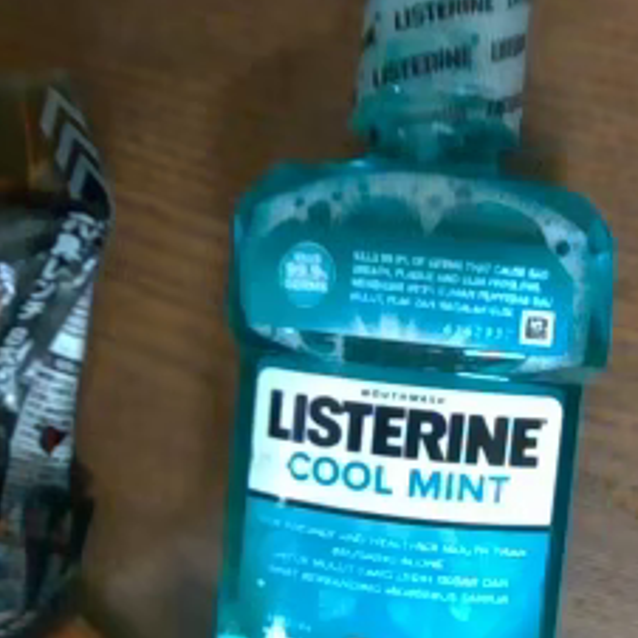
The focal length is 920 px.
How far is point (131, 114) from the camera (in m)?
0.212
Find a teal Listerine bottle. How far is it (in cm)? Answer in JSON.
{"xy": [422, 269], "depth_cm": 16.3}
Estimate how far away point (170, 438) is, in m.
0.213
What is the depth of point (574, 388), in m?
0.173
